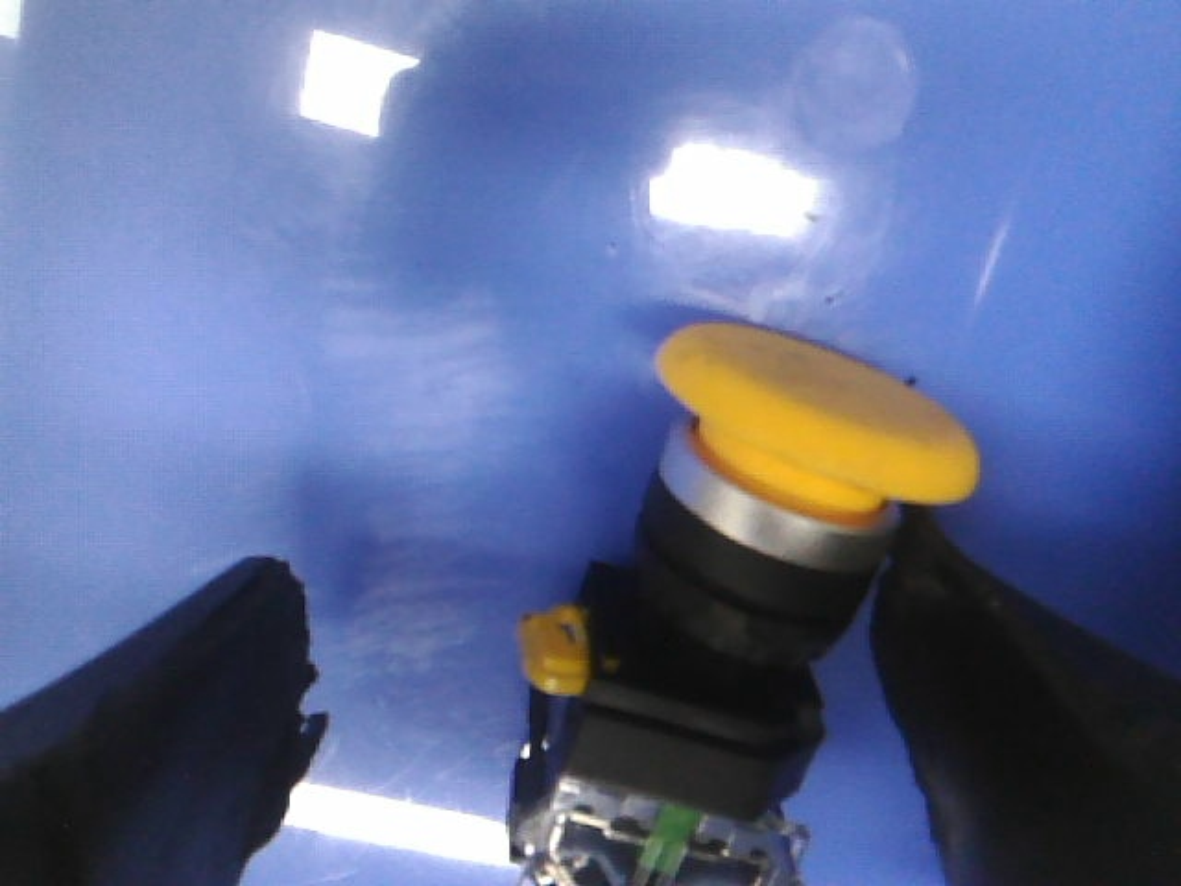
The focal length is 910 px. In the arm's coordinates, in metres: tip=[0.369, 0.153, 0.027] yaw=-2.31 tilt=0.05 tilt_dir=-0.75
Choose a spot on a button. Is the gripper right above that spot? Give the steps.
Button: pixel (775, 556)
Spot straight below the gripper: (588, 665)
Gap right in the picture ≈ 0.020 m
Gap up in the picture ≈ 0.021 m
Picture right, in the arm's axes = (cos(yaw), sin(yaw)) = (cos(-2.31), sin(-2.31)) = (-0.674, -0.739)
Picture up, in the arm's axes = (-sin(yaw), cos(yaw)) = (0.739, -0.674)
Move = gap right × picture right + gap up × picture up = 0.020 × (-0.674, -0.739) + 0.021 × (0.739, -0.674) = (0.002, -0.029) m
Target = tip + move = (0.369, 0.153) + (0.002, -0.029) = (0.371, 0.124) m
Length of the move = √(0.002² + (-0.029)²) = 0.029 m
Lined up (within 0.02 m)? 0.029 ≥ 0.02, so no
